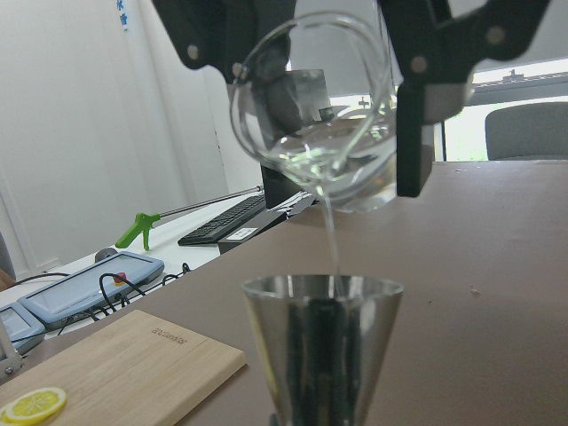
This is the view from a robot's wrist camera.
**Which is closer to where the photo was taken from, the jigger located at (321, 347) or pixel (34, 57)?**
the jigger located at (321, 347)

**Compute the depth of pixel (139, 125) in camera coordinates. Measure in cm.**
about 272.5 cm

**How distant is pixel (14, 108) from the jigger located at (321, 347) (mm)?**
about 2654 mm

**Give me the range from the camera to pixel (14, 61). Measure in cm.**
about 221.1 cm

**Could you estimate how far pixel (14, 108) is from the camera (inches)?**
about 87.7 in

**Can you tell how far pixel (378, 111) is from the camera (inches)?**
about 5.1 in

